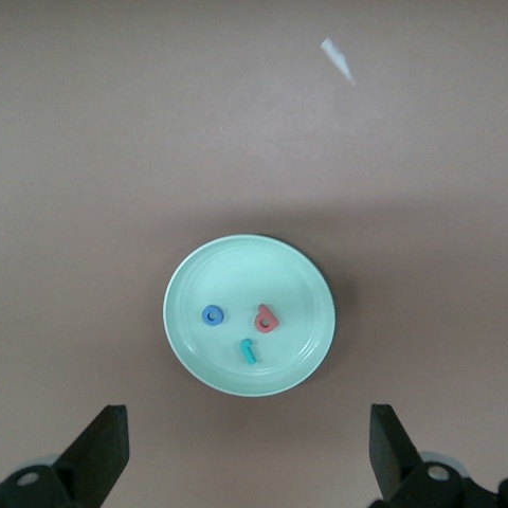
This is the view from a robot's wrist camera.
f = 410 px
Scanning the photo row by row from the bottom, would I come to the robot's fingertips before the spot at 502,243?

yes

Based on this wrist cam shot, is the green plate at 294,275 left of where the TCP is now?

no

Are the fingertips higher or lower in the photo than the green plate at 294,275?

lower

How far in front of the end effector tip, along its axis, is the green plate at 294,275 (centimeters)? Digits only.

31.2

